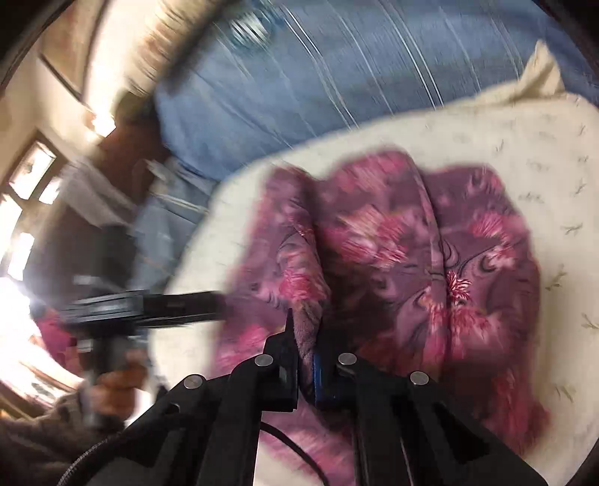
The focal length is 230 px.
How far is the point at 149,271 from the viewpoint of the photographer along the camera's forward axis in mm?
552

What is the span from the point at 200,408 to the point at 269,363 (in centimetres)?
3.1

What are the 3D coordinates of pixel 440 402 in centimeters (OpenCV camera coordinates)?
(4.3, 4.6, 5.0)

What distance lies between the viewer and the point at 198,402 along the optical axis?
0.054 meters

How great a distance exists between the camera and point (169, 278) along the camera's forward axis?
570 millimetres

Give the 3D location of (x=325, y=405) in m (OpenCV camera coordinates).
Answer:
(0.008, 0.051, 0.065)

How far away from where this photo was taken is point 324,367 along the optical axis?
76 millimetres

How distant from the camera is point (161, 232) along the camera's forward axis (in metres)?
0.629

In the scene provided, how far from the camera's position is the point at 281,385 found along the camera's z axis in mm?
71

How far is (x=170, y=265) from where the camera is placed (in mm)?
572

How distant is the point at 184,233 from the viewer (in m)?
0.626
